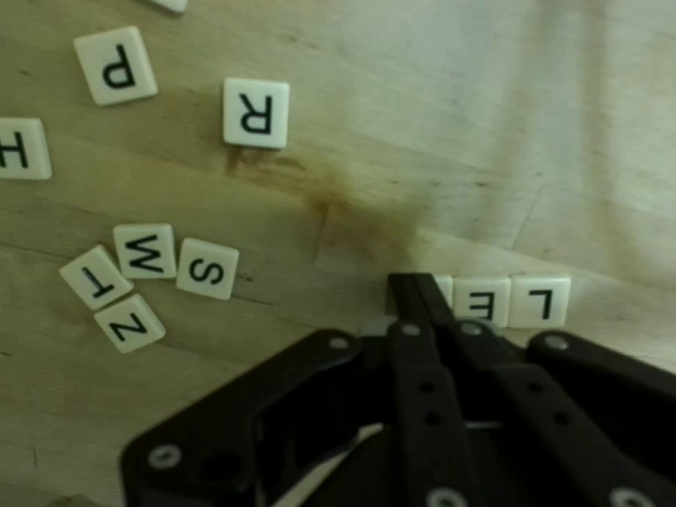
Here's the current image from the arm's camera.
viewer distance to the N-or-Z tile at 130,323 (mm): 185
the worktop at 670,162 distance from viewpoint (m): 0.152
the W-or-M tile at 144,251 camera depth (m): 0.171
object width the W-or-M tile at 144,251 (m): 0.020
